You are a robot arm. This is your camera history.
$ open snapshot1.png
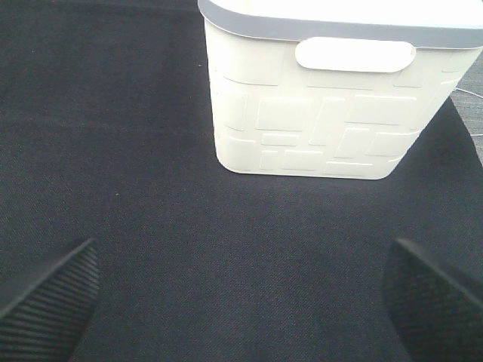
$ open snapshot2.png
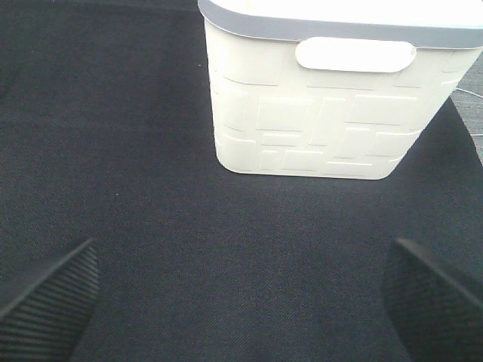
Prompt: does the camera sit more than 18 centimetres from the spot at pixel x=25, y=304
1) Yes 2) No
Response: 2

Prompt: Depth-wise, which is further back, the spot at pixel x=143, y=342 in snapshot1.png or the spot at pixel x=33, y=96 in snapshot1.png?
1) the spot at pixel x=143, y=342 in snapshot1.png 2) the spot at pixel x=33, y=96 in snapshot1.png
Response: 2

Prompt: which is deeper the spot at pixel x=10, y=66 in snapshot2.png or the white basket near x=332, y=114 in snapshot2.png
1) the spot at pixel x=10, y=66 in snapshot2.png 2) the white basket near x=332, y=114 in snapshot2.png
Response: 1

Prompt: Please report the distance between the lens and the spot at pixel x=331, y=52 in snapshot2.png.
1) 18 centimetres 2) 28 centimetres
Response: 2

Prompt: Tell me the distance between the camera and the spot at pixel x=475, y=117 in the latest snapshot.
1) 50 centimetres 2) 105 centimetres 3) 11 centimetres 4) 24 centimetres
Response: 1

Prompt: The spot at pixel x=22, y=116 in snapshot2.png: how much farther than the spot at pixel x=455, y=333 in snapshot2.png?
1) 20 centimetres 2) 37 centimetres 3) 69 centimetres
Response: 2

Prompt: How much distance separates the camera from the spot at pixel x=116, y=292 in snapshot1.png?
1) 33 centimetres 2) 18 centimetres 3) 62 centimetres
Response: 1

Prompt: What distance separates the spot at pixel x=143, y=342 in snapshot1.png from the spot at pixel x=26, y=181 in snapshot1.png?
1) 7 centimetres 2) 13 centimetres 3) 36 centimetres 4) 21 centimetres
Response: 4

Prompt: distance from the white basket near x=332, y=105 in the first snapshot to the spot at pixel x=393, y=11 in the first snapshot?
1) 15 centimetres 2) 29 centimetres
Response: 1

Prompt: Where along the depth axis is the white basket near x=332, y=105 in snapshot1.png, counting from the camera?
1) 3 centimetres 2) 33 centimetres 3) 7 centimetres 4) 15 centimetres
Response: 2

